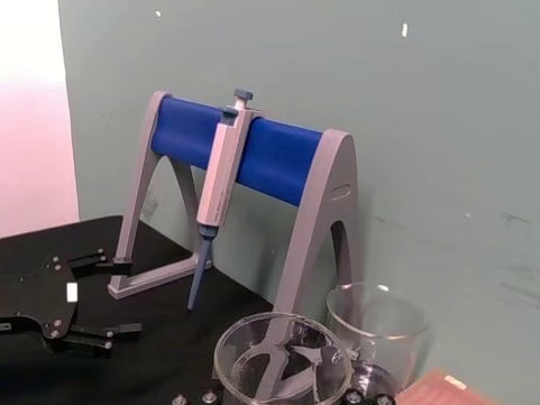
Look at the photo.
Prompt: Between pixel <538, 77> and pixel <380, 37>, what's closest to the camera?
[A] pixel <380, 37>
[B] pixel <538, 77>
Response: [B]

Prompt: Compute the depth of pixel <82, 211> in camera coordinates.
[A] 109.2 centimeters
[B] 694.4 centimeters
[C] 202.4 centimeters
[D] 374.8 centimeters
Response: [A]

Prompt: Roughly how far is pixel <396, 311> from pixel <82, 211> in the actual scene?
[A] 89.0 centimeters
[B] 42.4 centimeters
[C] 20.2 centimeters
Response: [A]

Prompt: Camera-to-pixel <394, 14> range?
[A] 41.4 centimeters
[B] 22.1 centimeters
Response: [A]

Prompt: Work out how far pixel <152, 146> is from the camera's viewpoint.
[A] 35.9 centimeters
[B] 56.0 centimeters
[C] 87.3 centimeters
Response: [B]

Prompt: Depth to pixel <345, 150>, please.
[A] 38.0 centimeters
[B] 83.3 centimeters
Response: [A]

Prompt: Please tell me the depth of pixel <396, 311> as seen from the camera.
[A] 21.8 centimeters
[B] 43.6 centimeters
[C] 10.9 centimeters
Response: [B]

